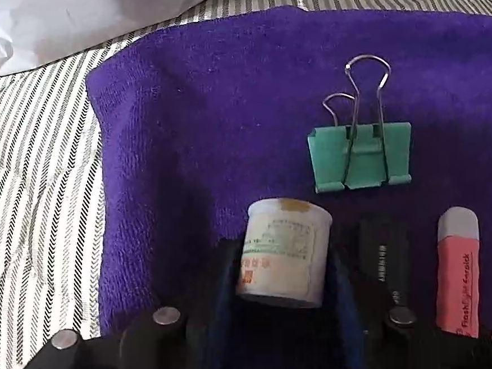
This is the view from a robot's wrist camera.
Q1. On screen, must the small white jar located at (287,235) move down or up to reach the purple towel located at (205,111)?
[A] up
[B] down
A1. [A] up

Q2. Find the small white jar in the image. Is the purple towel located at (205,111) to the right or left of it?
[A] right
[B] left
A2. [B] left

Q3. Considering the gripper fingers open to 1 cm, is the small white jar too wide to fit between them?
[A] Yes
[B] No
A3. [A] Yes

